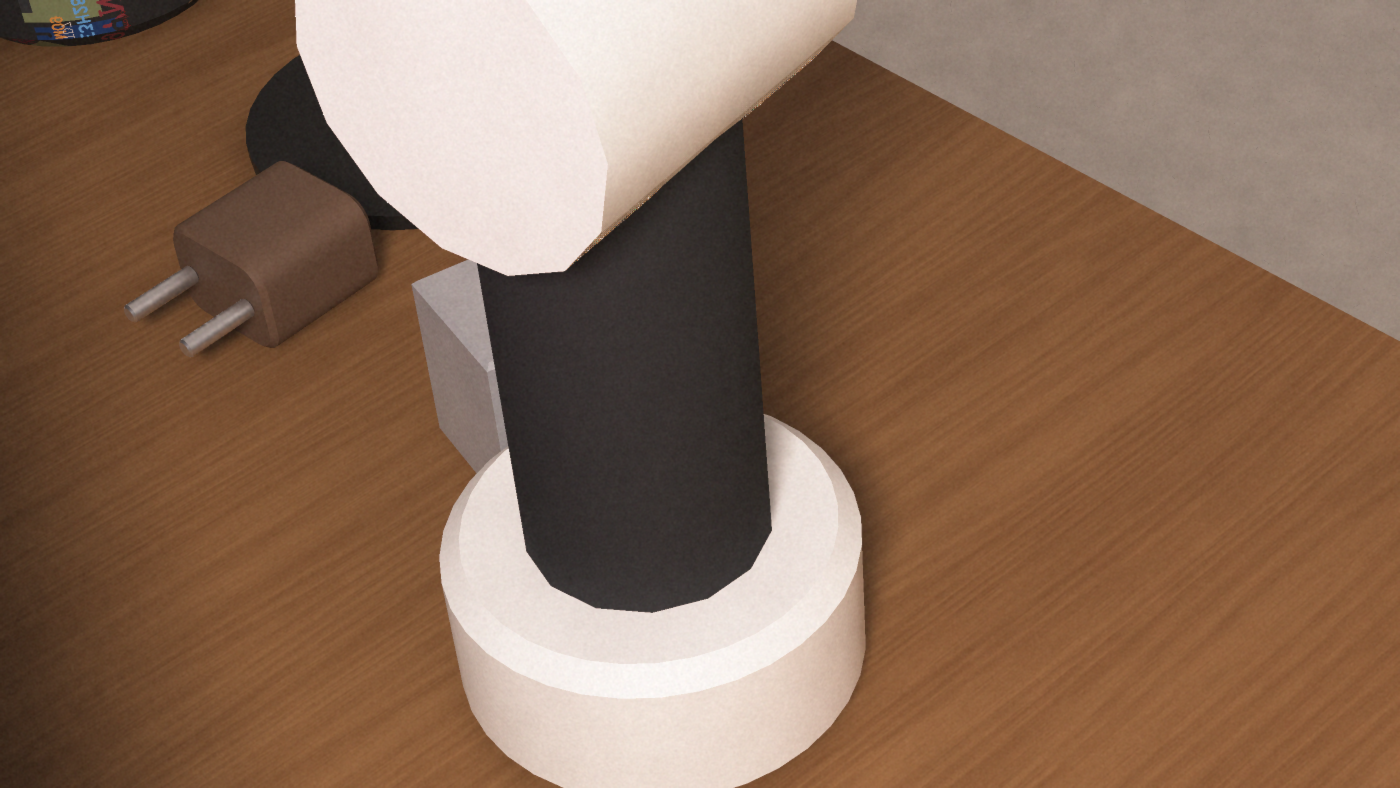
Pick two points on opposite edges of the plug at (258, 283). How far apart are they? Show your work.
Actual size ≈ 3.4 cm
Edges: (207, 206), (292, 334)
Size in the image = sqrt((292 - 207)^2 + (334 - 206)^2) = 154 px
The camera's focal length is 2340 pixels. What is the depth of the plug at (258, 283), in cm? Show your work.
Depth = focal length * actual size / size in the image = 2340 * 3.4 / 154 = 51.7 cm
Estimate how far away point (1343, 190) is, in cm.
201.8
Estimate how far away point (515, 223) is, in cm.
32.9
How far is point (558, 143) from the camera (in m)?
0.31
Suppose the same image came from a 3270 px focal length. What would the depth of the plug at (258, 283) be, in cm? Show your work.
Depth = focal length * actual size / size in the image = 3270 * 3.4 / 154 = 72.2 cm
